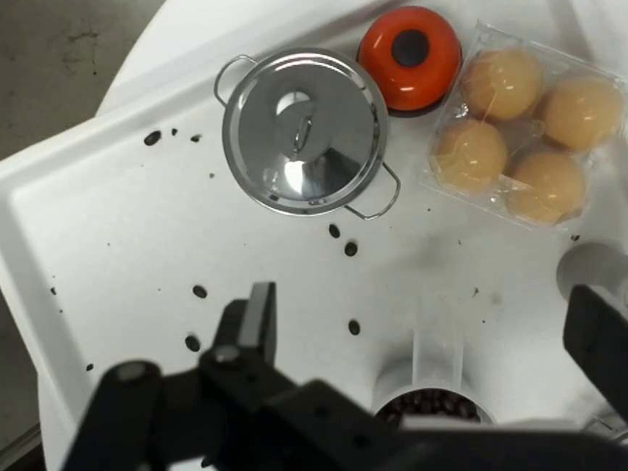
> How much farther into the scene does pixel column 529, row 382 lie than the lidded pot located at column 304, row 128? Roughly is fine. Say it as you would aloud.
Six centimetres.
> The lidded pot located at column 304, row 128 to the egg pack located at column 525, row 135, how far? Roughly is fine. Say it as you would aloud.
Fourteen centimetres.
> Let me check the distance from pixel column 192, row 6 to pixel column 565, row 44. Roughly is fine. Say it as you would aloud.
Twenty-six centimetres.
> Checking: how far is the egg pack located at column 525, row 135 from my camera right now? Roughly is fine. Say it as you would aloud.
Thirty-three centimetres.
> For this photo, is pixel column 39, row 92 or pixel column 150, row 243 closer to the camera?
Pixel column 150, row 243.
> Could you work out the distance between pixel column 39, row 92 and pixel column 488, row 353? Roughly is fine. Say it as you would aloud.
One hundred twenty-four centimetres.
